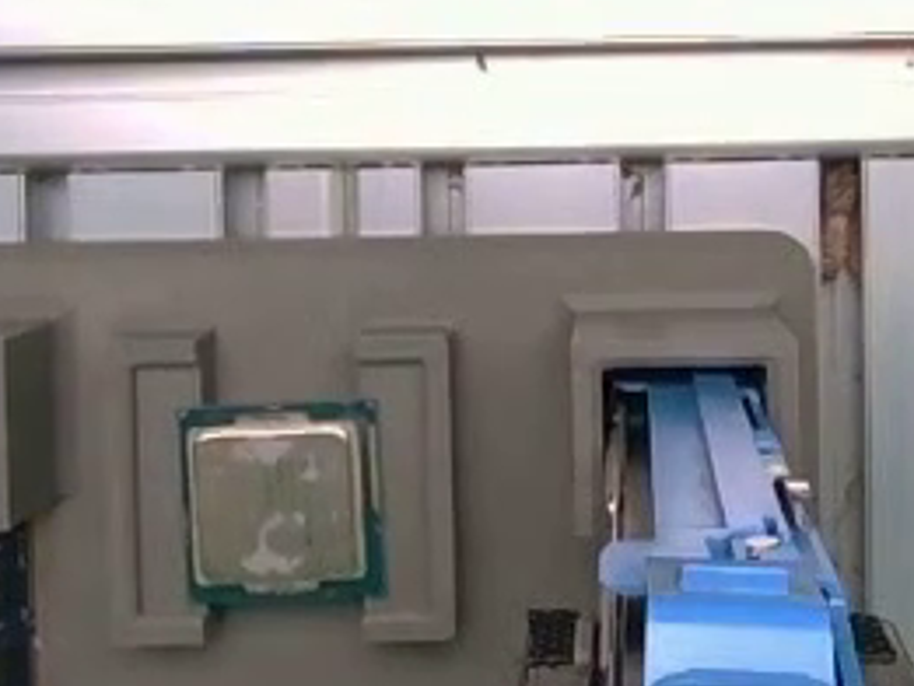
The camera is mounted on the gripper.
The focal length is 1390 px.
How much is the width of the processor chip at (281,509)? In centimetres, please. Reply in plain English.
The breadth of the processor chip at (281,509) is about 3.7 cm.
Which is the closer of the two, the processor chip at (281,509) or the disk at (730,663)? Reply in plain English.
The processor chip at (281,509) and the disk at (730,663) differ in depth, and the closer of them is the disk.
Could you estimate how far the grey fixture tray at (467,295) is from the camera? In centimetres, please. Reply in plain English.
The grey fixture tray at (467,295) appears at a camera distance of 27.1 cm.
